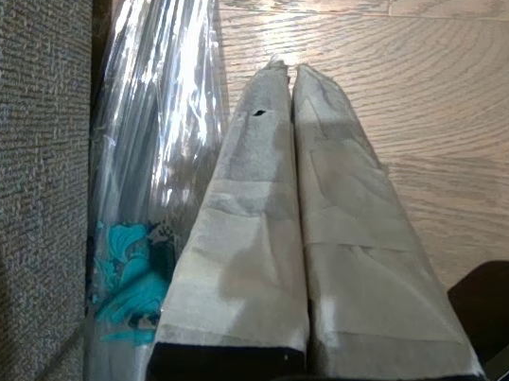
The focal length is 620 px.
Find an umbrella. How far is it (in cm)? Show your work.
Position in the image: (160, 123)
Edges: (101, 88), (222, 95)
Size in the image = sqrt((222 - 101)^2 + (95 - 88)^2) = 121 px
Actual size: about 10.9 cm
Distance from the camera = focal length * actual size / size in the image = 620 * 10.9 / 121 = 55.9 cm
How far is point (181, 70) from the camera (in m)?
0.552
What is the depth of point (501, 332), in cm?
60.8
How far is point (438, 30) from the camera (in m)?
0.589
